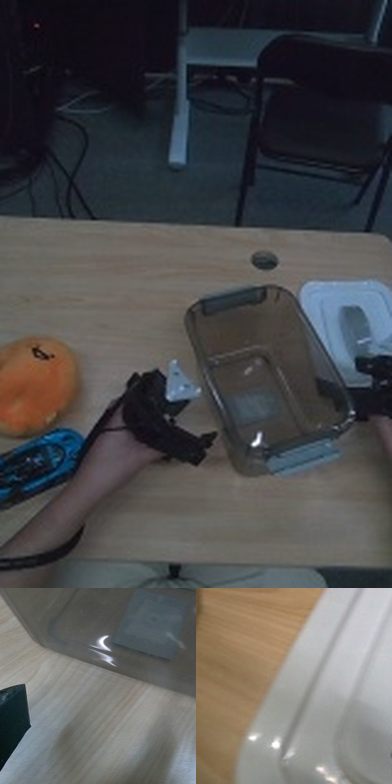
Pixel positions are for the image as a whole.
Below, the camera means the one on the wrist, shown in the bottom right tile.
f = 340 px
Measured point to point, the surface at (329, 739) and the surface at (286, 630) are 71 millimetres apart.
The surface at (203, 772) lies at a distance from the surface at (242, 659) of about 64 millimetres.
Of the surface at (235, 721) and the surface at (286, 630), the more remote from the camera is the surface at (286, 630).
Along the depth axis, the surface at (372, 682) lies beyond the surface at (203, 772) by 29 millimetres.
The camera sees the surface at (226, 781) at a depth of 138 millimetres.
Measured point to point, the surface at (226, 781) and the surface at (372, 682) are 83 millimetres apart.
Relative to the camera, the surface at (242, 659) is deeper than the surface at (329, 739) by 31 millimetres.
